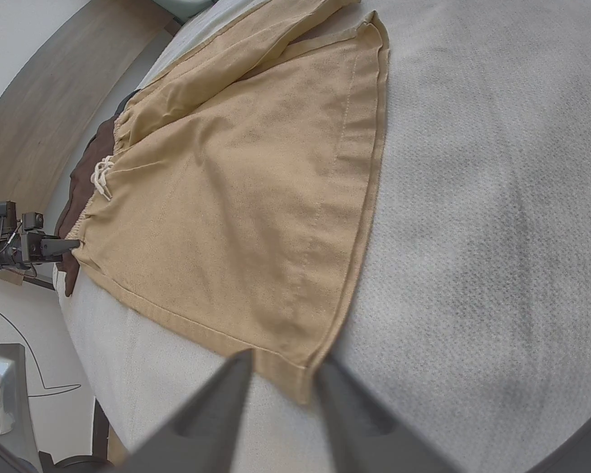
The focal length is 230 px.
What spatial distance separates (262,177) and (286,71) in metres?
0.113

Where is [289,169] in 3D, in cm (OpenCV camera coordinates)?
(-0.3, -3.7, 12.9)

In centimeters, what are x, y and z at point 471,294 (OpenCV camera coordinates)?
(6.2, 2.0, 7.0)

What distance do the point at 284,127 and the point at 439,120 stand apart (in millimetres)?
95

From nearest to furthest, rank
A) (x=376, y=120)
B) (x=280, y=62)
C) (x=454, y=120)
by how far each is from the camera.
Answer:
(x=454, y=120)
(x=376, y=120)
(x=280, y=62)

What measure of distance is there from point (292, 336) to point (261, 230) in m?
0.054

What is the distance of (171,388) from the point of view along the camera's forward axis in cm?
13.0

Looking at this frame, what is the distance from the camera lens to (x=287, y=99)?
0.158 meters

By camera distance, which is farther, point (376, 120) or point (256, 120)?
point (256, 120)

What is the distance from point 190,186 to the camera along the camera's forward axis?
0.180 metres

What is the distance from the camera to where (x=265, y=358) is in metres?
0.097

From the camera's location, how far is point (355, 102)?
12.6 cm

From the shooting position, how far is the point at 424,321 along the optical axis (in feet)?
0.250

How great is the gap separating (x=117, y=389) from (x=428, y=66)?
13.98 inches

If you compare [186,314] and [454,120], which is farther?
[186,314]

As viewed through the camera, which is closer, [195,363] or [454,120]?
[454,120]

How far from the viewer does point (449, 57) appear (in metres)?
0.099

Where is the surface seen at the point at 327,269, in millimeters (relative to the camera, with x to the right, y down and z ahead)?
(14, 14, 99)

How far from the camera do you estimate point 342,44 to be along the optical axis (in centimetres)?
15.0

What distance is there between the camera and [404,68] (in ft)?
0.376

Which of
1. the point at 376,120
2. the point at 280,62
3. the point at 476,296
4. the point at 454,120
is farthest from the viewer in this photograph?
the point at 280,62

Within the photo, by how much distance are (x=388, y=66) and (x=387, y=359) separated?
158 mm

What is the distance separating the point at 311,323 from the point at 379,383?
0.035 metres
